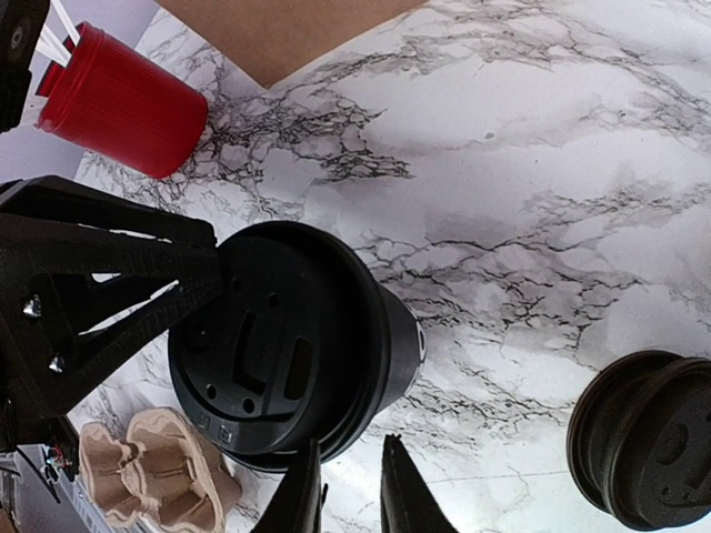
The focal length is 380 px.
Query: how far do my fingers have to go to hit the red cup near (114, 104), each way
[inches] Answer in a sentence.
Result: The move is 7.7 inches left, 3.6 inches up and 9.3 inches forward.
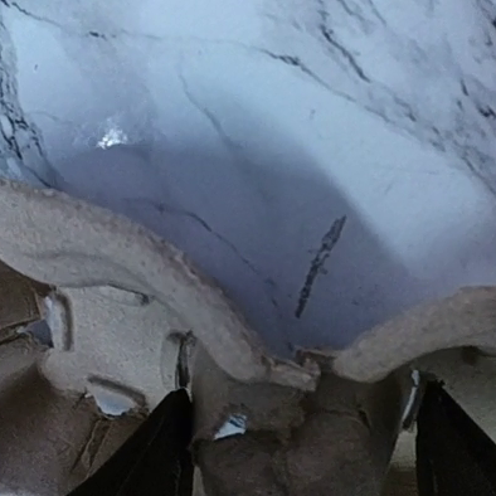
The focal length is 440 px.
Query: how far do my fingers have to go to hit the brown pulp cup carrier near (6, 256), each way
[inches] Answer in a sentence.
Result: The move is 2.5 inches left, 1.6 inches up and 0.1 inches forward.
